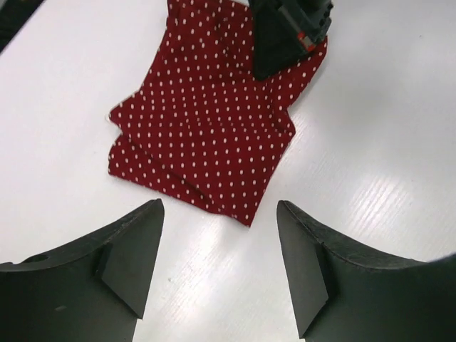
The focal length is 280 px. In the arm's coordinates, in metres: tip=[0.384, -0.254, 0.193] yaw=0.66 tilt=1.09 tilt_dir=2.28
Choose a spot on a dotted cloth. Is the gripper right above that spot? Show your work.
Dotted cloth: at (208, 131)
Where the gripper would land: (238, 218)
Gap right in the picture ≈ -0.034 m
Gap up in the picture ≈ 0.103 m
Picture right, in the arm's axes = (cos(yaw), sin(yaw)) = (cos(0.66), sin(0.66)) = (0.790, 0.613)
Picture up, in the arm's axes = (-sin(yaw), cos(yaw)) = (-0.613, 0.790)
Move = gap right · picture right + gap up · picture up = -0.034 · (0.790, 0.613) + 0.103 · (-0.613, 0.790) = (-0.090, 0.061) m
Goal = tip + move = (0.384, -0.254) + (-0.090, 0.061) = (0.294, -0.193) m
Distance to move = √((-0.090)² + 0.061²) = 0.109 m
Lined up (within 0.02 m)? 0.109 ≥ 0.02, so no
